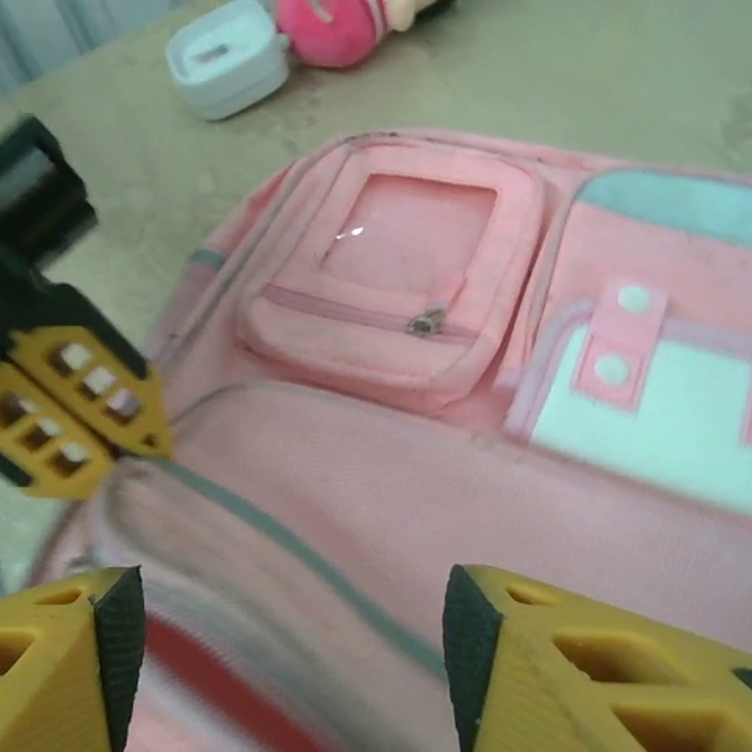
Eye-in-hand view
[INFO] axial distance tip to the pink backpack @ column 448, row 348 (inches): 6.3
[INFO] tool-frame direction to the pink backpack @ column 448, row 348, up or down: down
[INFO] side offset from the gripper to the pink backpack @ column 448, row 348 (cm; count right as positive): +6.0
